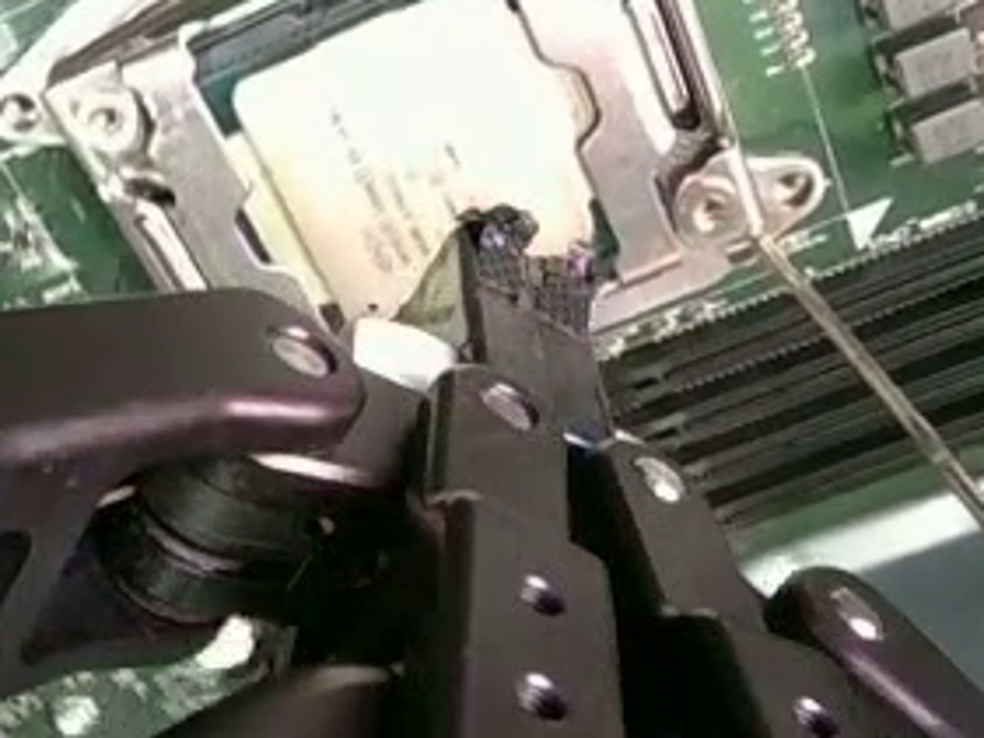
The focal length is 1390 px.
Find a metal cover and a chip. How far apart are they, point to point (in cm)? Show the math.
Metal cover: at (653, 40), depth: about 18.2 cm
Chip: at (393, 145), depth: about 18.6 cm
Offset in the image plane: about 3.6 cm
Depth offset = 18.6 - 18.2 = 0.4 cm
Straight-line distance = sqrt(offset in the image plane^2 + depth offset^2) = sqrt(3.6^2 + 0.4^2) = 3.6 cm
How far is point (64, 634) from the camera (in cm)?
10.5
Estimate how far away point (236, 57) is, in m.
0.183
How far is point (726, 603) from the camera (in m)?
0.113
